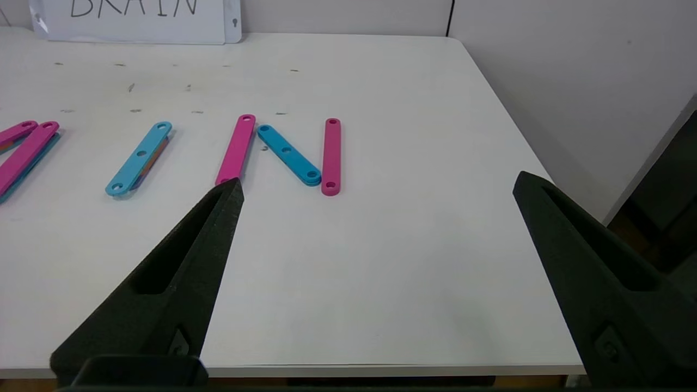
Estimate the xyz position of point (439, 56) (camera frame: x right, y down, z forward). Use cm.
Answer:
(15.0, -24.1, 59.5)

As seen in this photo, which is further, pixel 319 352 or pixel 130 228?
pixel 130 228

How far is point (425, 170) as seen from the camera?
0.37 metres

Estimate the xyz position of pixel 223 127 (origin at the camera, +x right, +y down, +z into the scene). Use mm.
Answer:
(-149, -85, 415)

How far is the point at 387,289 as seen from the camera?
26.0cm

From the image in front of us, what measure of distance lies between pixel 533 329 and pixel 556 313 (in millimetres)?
24

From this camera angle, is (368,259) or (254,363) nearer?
(254,363)

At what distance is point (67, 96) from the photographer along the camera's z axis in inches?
18.13

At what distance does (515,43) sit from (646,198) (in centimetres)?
108.0

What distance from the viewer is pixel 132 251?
10.96 inches

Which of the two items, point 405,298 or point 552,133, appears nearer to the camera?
point 405,298

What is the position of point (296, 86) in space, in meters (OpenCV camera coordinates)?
(-0.076, -0.158, 0.497)

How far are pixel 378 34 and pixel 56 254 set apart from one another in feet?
1.96

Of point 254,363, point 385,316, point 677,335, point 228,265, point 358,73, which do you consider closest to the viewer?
point 677,335

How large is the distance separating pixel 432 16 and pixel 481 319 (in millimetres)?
582

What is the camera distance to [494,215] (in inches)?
12.61

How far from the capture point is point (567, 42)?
49.4 centimetres

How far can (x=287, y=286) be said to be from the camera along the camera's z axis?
0.26 metres

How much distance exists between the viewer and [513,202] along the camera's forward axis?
13.24 inches

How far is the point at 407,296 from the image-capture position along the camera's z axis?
256 mm

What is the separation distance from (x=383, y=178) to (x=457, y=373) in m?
0.19

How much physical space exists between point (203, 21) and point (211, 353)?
57.0 cm

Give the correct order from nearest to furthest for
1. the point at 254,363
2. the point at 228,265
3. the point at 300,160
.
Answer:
the point at 254,363 < the point at 228,265 < the point at 300,160
